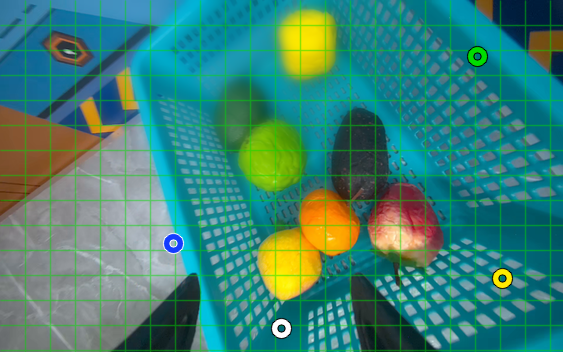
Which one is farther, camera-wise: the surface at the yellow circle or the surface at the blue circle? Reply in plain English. The surface at the blue circle is further away.
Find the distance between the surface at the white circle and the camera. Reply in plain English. That's 18.9 centimeters.
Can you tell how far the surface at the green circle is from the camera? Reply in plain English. The surface at the green circle sits about 12.8 centimeters away.
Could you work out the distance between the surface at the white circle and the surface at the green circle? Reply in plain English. It's about 25.2 centimeters.
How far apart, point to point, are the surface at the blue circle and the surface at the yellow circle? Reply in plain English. Best guess: 34.3 centimeters.
